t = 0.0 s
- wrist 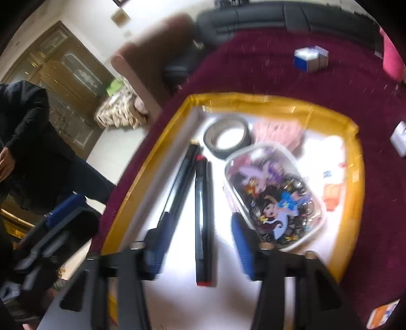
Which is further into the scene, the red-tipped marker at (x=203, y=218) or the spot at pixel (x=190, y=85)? the spot at pixel (x=190, y=85)
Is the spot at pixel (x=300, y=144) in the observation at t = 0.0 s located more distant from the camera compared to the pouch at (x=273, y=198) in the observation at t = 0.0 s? yep
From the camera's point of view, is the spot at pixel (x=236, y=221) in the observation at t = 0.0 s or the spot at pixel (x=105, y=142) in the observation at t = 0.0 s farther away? the spot at pixel (x=105, y=142) in the observation at t = 0.0 s
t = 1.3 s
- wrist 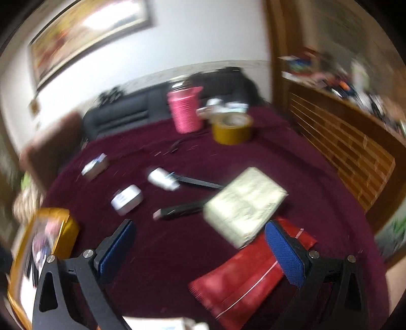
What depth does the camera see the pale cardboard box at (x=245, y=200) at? 7.9 inches
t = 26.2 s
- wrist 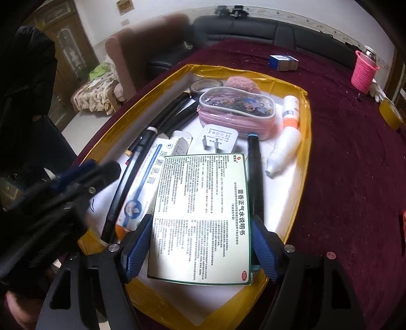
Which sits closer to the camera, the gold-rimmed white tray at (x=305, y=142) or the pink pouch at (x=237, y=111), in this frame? the gold-rimmed white tray
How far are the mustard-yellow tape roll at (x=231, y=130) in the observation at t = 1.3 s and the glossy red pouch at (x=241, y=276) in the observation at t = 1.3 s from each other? 12.8 inches
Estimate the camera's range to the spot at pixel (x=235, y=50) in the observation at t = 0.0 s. 12.2 inches
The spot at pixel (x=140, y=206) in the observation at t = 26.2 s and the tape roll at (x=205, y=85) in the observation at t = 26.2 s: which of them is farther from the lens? the tape roll at (x=205, y=85) in the observation at t = 26.2 s
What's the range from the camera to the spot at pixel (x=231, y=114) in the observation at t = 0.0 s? 7.5 inches
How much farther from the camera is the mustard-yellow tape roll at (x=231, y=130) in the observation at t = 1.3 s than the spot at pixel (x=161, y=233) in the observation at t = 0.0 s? 11.3 inches
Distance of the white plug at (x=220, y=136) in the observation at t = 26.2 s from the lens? 6.3 inches
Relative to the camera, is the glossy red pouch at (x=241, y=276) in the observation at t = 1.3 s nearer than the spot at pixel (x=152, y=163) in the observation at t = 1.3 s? yep
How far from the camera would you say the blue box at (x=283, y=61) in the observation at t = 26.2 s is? 10.4 inches
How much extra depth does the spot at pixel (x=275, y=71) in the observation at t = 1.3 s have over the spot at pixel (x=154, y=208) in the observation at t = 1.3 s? 34.2 inches
